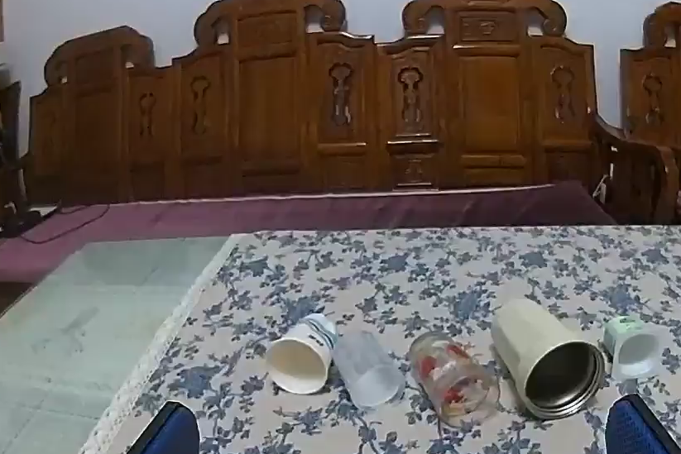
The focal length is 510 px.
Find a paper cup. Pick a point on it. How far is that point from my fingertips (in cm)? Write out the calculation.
Where the fingertips would meet: at (403, 393), depth ≈ 13.1 cm
Paper cup: at (301, 356), depth ≈ 53.0 cm
Forward = object depth − fingertip depth = 53.0 − 13.1 = 39.9 cm
Right of the fingertips ≈ -10.9 cm
Down from the fingertips ≈ 6.8 cm
Distance = √(forward² + right² + down²) = √(39.9² + (-10.9)² + 6.8²) = 41.9 cm
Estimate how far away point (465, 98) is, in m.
1.532
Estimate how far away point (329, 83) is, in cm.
154.1
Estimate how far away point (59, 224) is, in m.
1.441
